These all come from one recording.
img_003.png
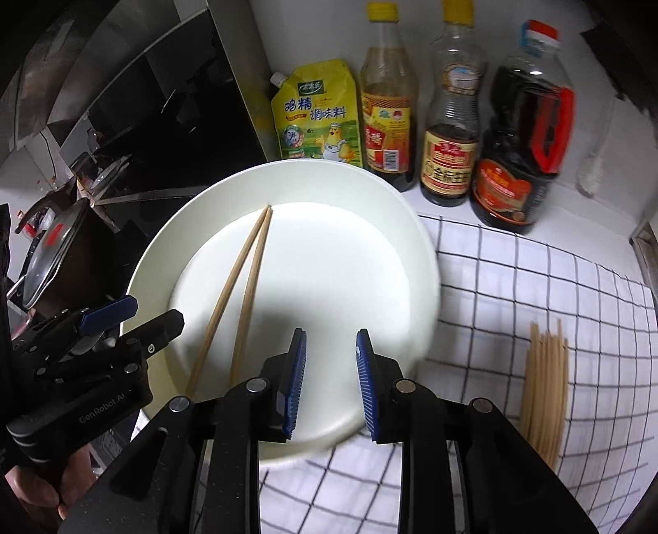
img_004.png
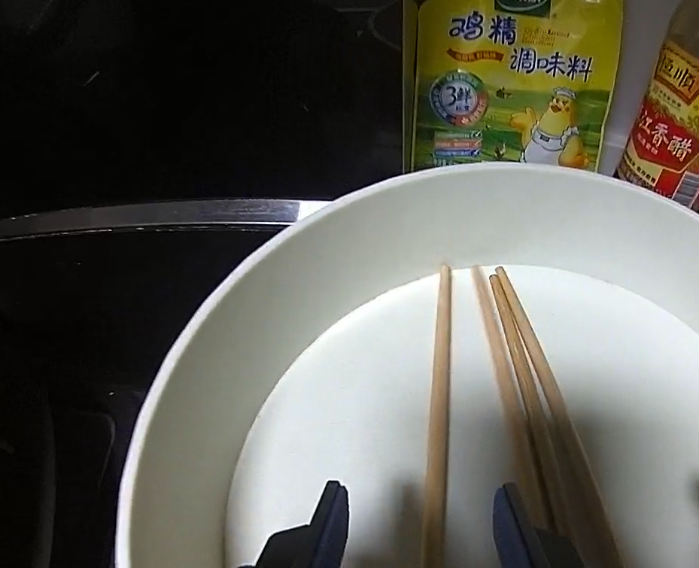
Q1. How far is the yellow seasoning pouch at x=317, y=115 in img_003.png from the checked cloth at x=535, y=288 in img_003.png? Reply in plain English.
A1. I'd say 34.7 cm.

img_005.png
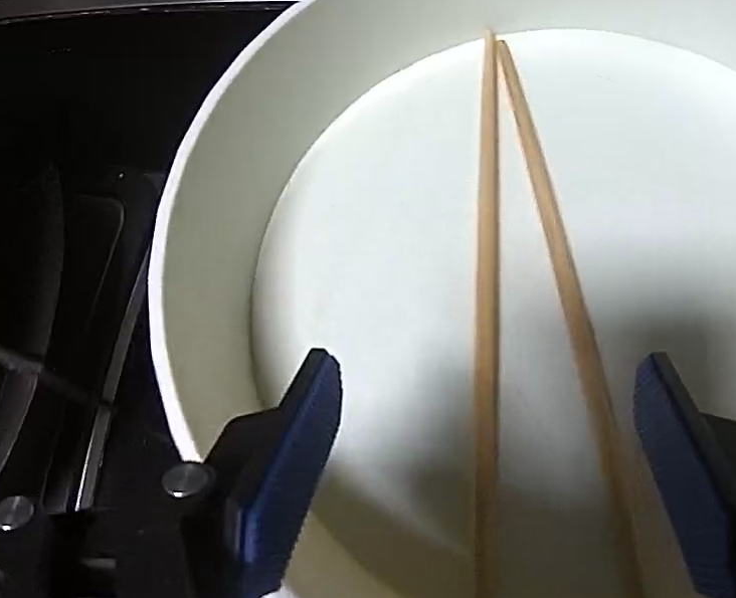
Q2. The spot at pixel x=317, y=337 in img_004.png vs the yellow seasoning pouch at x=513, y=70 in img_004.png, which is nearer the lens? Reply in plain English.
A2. The spot at pixel x=317, y=337 in img_004.png, I think.

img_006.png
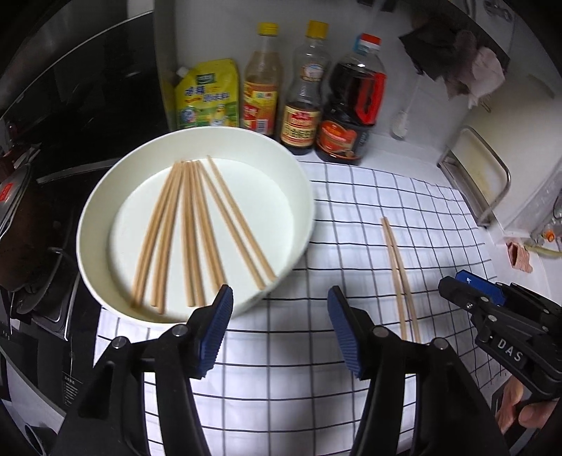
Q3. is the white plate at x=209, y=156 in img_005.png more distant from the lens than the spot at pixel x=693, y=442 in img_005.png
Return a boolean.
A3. True

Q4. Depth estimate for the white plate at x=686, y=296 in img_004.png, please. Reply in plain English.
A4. Roughly 18.5 cm.

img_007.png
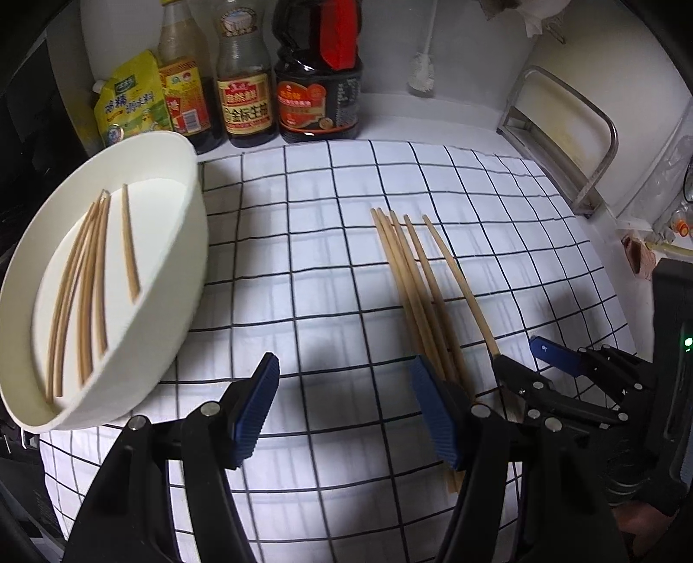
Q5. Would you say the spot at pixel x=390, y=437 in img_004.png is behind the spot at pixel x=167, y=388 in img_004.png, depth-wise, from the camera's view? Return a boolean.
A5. True

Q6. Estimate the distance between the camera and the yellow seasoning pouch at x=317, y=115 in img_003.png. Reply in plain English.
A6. Maybe 29.5 cm.

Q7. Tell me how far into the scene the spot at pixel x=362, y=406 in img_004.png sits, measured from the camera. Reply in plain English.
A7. That's 18.4 cm.

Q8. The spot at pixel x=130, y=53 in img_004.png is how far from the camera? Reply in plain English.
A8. Somewhere near 22.8 cm.

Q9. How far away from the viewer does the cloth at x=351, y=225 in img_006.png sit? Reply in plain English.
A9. The depth is 31.0 cm.

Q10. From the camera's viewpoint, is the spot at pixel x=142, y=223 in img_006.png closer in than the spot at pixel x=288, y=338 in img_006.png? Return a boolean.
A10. False

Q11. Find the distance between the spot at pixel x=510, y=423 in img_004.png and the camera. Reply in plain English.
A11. Roughly 17.0 cm.

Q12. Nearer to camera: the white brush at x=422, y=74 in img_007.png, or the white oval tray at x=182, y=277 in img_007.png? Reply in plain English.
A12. The white oval tray is in front.

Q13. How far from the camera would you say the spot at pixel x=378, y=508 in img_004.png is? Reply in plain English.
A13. Approximately 15.6 cm.

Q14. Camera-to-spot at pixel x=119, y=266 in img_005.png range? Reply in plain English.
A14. 26.4 cm.

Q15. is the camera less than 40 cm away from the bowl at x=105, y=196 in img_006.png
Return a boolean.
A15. True

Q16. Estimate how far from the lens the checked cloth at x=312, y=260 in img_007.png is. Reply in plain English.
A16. That's 20.6 cm.

